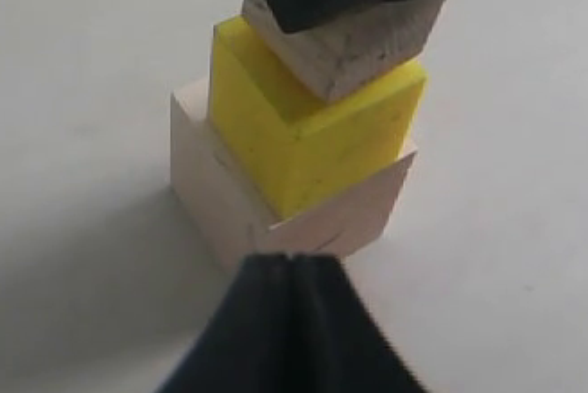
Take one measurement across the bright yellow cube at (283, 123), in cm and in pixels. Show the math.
Actual span ≈ 8.0 cm
Edge pixels: (211, 105), (399, 152)
Span in pixels = sqrt((399 - 211)^2 + (152 - 105)^2) = 194 px
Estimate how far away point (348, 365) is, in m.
0.09
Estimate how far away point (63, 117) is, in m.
0.47
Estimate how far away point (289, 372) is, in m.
0.10
